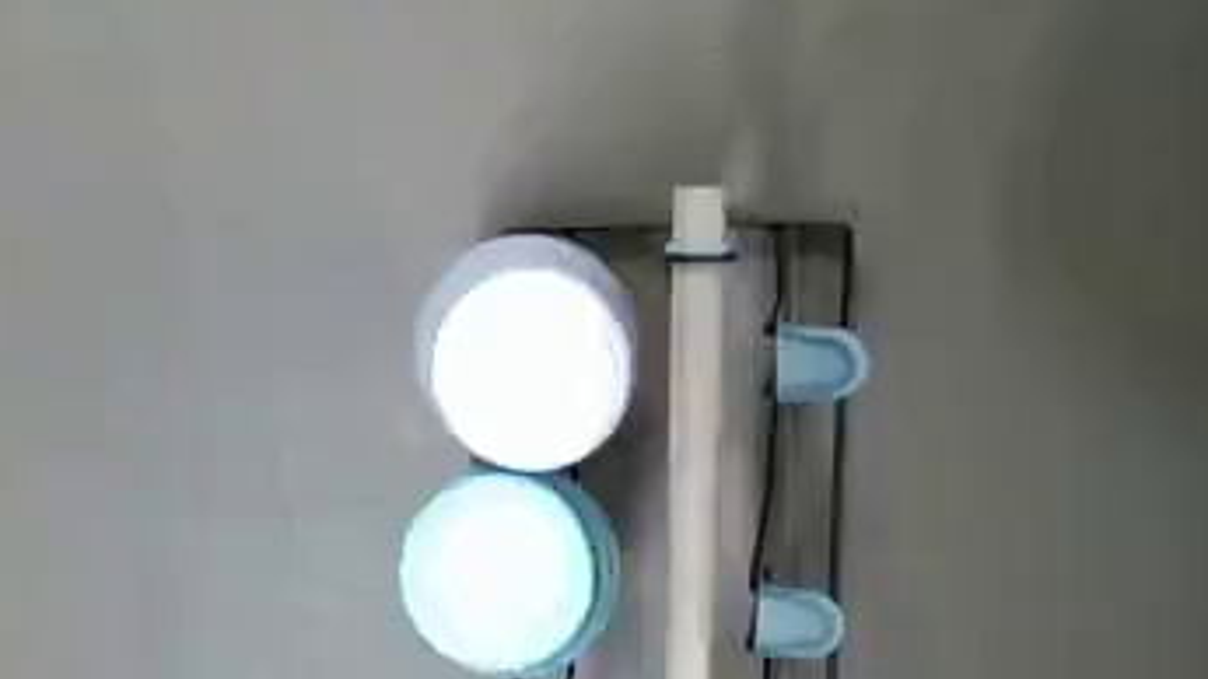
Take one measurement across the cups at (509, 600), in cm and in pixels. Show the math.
Physical span ≈ 5.9 cm
Edges: (509, 474), (509, 677)
Span in the image = 677 − 474 = 203 px
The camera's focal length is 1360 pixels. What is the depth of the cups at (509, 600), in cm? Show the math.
Depth = focal length × physical span / span in the image = 1360 × 5.9 / 203 = 39.5 cm
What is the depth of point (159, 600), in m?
0.57
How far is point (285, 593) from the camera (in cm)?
56.7
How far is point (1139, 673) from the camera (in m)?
0.55
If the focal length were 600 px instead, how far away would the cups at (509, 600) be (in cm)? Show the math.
Depth = focal length × physical span / span in the image = 600 × 5.9 / 203 = 17.4 cm
